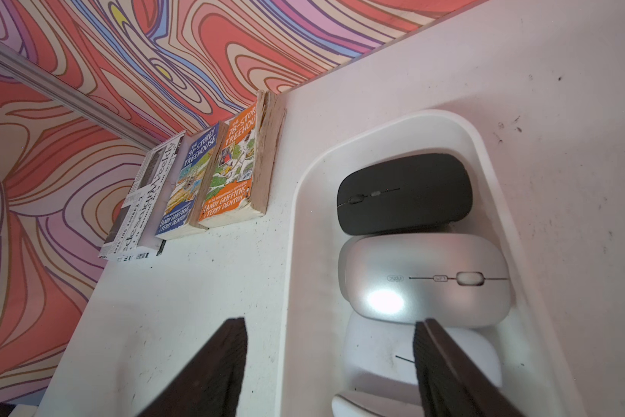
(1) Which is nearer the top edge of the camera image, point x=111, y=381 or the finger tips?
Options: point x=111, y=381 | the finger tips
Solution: the finger tips
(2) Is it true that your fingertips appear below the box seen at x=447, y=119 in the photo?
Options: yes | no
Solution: yes
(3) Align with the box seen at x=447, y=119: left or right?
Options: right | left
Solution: right
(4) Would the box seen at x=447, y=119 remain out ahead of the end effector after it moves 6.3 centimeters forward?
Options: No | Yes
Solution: Yes
